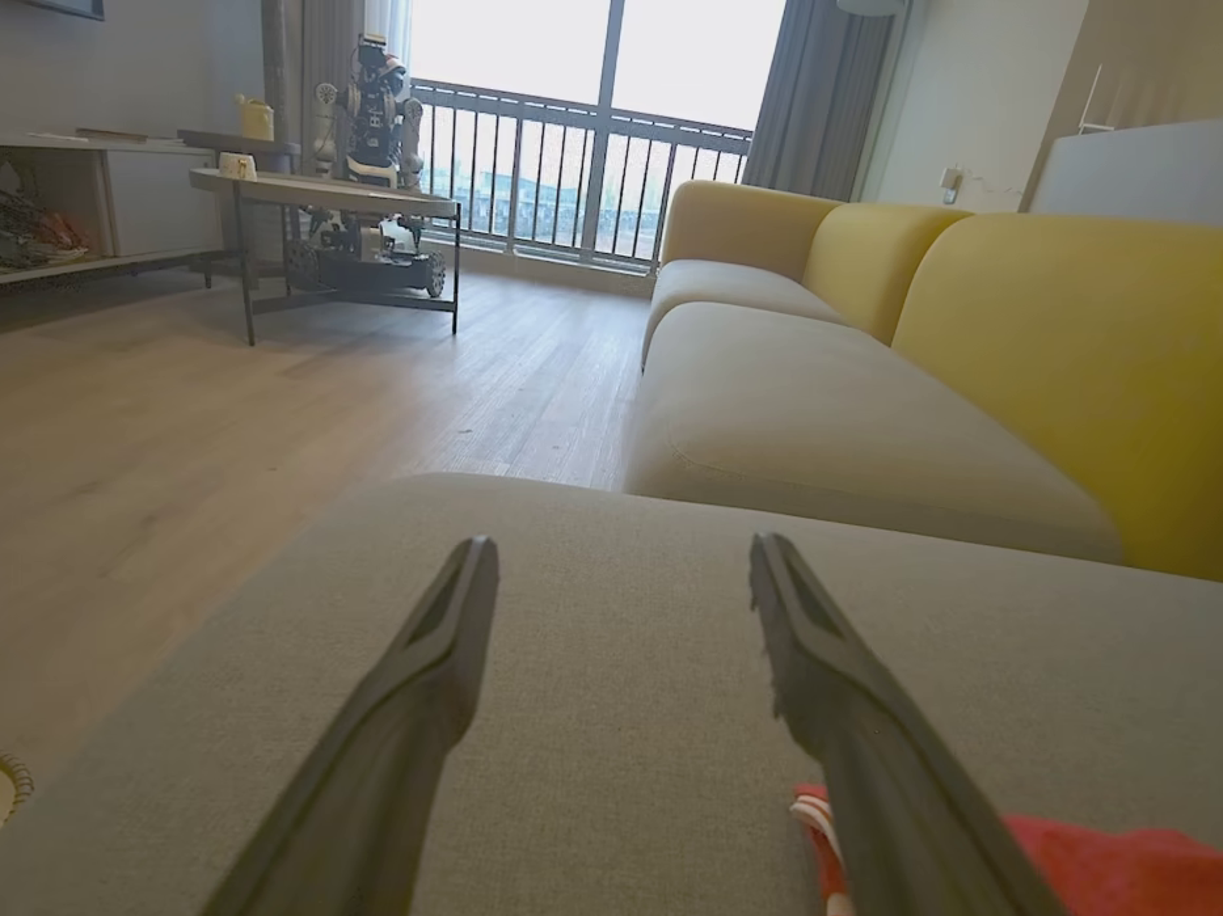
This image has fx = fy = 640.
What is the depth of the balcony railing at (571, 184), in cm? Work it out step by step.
Real size ≈ 78.5 cm
Edge pixels: (560, 255), (584, 103)
Size in the image = √((584 - 560)² + (255 - 103)²) = 154 px
Depth = focal length · real size / size in the image = 640 · 78.5 / 154 = 326.2 cm
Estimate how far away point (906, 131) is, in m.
2.58
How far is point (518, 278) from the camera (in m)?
3.43
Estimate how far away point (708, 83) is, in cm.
326.0
